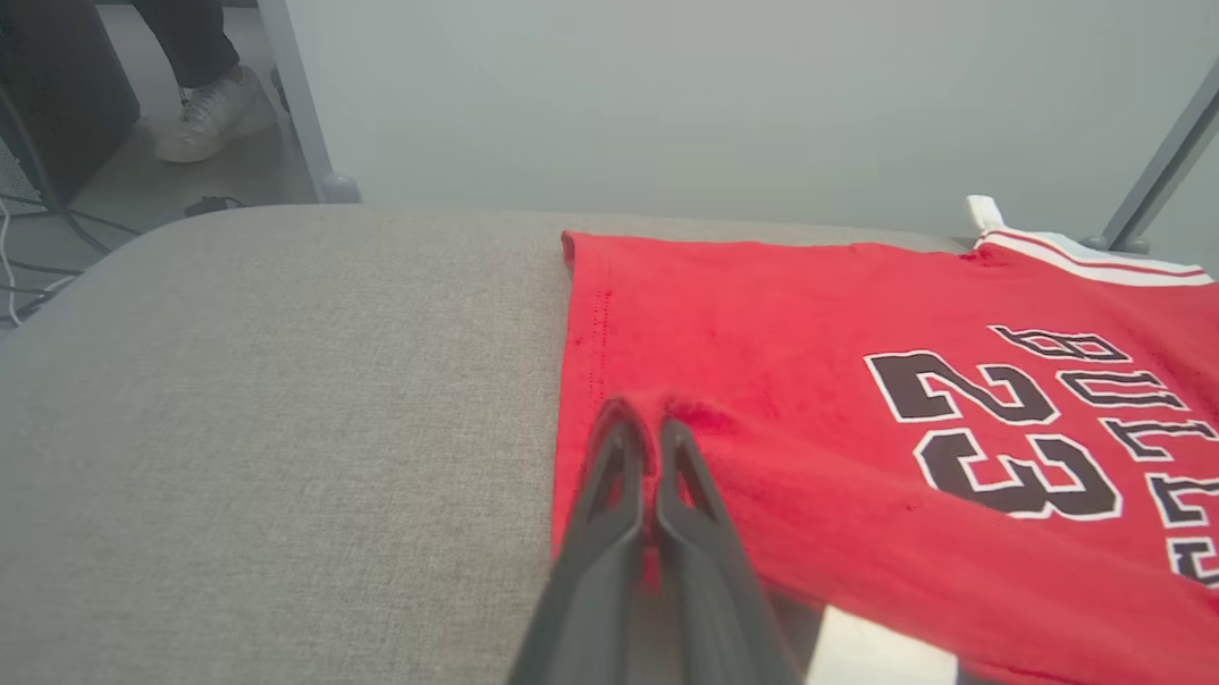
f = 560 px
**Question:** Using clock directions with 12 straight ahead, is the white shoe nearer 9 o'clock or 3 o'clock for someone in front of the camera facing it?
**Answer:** 3 o'clock

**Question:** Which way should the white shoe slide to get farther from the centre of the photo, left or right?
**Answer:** left

